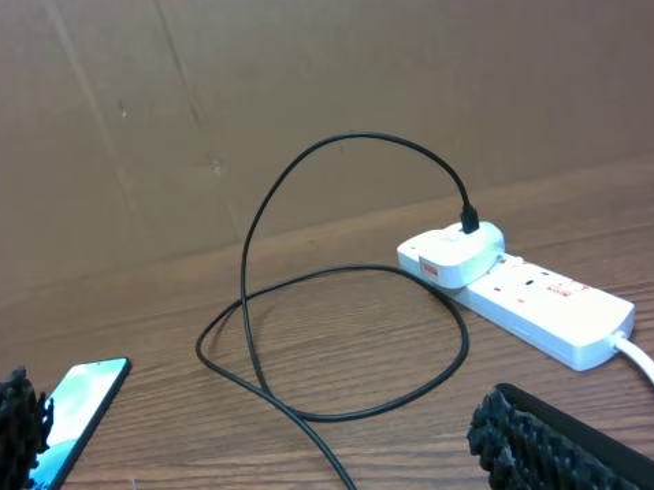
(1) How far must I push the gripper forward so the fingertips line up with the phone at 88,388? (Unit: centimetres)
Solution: 26.1
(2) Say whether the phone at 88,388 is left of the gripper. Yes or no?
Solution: Yes.
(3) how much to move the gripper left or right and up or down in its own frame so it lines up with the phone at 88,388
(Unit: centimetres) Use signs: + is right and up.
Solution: -18.0, -23.8
